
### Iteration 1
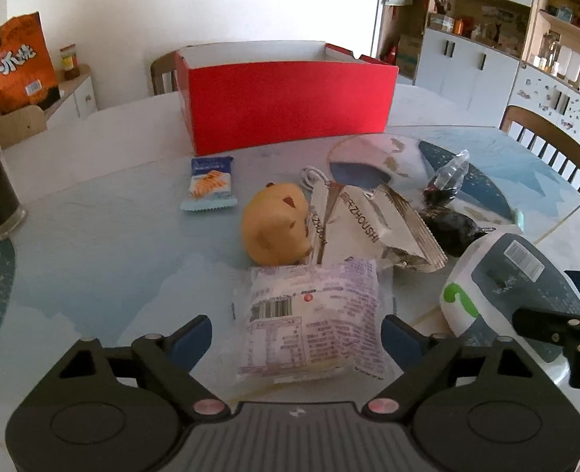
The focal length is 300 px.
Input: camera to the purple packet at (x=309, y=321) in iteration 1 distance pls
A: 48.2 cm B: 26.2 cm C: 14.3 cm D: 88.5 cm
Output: C: 14.3 cm
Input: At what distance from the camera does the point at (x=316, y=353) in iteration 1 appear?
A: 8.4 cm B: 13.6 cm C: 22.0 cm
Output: B: 13.6 cm

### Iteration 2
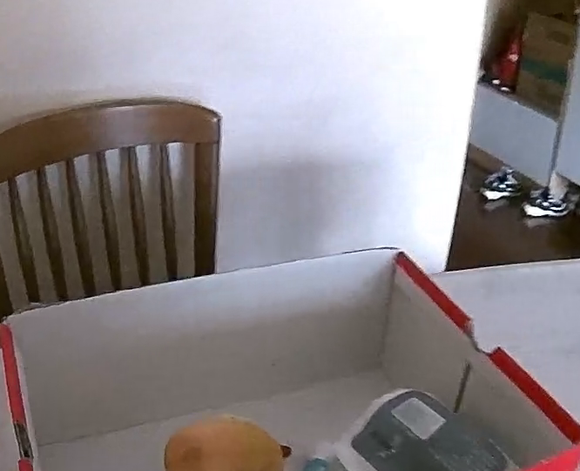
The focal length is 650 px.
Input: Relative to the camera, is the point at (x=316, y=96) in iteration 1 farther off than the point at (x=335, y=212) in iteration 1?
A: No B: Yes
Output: B: Yes
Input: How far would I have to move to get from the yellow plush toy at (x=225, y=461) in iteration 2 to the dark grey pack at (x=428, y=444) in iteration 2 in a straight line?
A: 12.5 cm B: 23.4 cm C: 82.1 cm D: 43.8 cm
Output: A: 12.5 cm
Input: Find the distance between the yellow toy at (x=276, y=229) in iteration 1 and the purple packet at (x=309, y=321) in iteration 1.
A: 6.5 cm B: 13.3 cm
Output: A: 6.5 cm
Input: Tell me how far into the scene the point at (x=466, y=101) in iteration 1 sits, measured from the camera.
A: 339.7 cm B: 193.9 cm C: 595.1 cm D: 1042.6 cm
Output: B: 193.9 cm
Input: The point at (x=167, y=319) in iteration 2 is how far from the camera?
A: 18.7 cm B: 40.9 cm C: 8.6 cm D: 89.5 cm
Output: B: 40.9 cm
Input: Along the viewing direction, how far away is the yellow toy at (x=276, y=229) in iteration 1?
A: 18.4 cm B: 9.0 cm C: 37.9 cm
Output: A: 18.4 cm
